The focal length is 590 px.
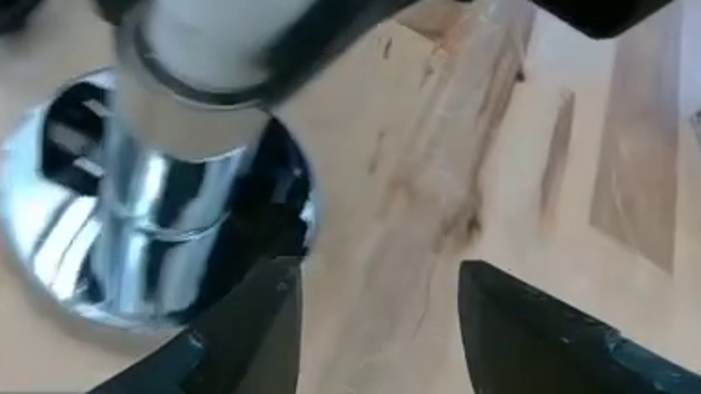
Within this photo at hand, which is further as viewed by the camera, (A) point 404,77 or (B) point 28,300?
(A) point 404,77

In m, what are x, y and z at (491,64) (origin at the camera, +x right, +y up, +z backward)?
(0.072, 0.069, -0.309)

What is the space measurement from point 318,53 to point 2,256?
0.399 feet

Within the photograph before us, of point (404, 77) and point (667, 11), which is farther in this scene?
point (667, 11)

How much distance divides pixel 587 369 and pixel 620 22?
133 mm

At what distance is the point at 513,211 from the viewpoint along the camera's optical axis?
0.851ft

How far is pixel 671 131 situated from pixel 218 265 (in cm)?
27.4

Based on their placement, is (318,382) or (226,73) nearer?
(226,73)

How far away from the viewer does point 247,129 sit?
0.140 m

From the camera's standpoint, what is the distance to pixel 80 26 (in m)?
0.226

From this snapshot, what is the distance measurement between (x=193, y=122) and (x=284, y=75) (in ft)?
0.082

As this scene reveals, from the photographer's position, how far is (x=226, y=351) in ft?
0.224

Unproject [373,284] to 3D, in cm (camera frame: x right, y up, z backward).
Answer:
(0.8, -3.1, -21.5)

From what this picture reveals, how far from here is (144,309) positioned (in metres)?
0.168

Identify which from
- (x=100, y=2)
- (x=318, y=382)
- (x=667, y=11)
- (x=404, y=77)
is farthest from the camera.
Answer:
(x=667, y=11)

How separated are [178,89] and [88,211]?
0.074m

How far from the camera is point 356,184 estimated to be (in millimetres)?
236

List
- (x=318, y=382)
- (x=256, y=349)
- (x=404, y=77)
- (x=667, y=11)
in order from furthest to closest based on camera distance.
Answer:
(x=667, y=11) → (x=404, y=77) → (x=318, y=382) → (x=256, y=349)

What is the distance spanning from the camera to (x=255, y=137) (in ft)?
0.487

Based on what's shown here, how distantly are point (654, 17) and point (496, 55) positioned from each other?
158 mm

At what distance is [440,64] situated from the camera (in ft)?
0.963

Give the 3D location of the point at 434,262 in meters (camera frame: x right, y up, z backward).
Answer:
(0.032, -0.025, -0.230)

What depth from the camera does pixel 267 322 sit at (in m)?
0.077
